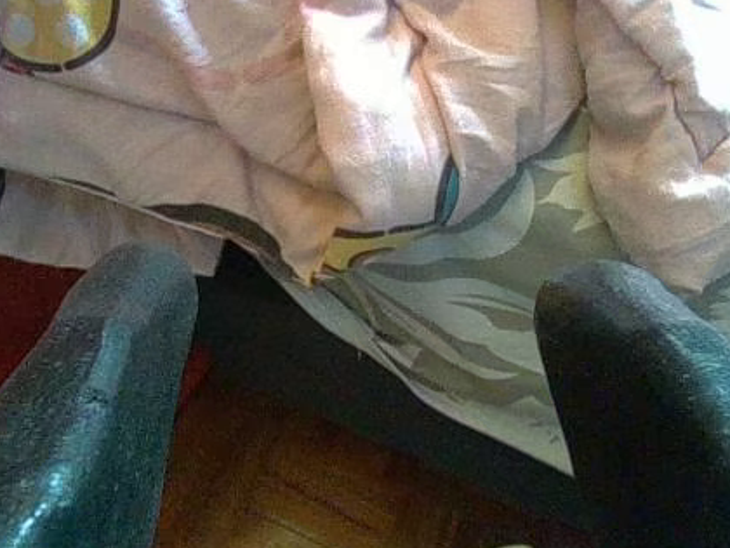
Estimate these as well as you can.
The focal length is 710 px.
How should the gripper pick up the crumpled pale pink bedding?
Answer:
Pinch a raised fold firmly and lift slowly so the fabric doesn't slip or snag.
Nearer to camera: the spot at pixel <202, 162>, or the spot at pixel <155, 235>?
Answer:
the spot at pixel <202, 162>
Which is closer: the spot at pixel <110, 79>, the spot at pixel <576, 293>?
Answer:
the spot at pixel <576, 293>
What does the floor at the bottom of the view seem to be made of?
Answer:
Brown wood
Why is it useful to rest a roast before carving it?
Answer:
Resting lets the juices settle back into the meat, so less runs out when it is cut.
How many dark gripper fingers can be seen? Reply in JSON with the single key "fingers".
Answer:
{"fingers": 2}
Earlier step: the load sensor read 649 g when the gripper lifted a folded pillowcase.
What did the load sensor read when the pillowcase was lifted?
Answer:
649 g
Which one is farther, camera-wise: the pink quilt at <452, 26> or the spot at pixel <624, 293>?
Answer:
the pink quilt at <452, 26>
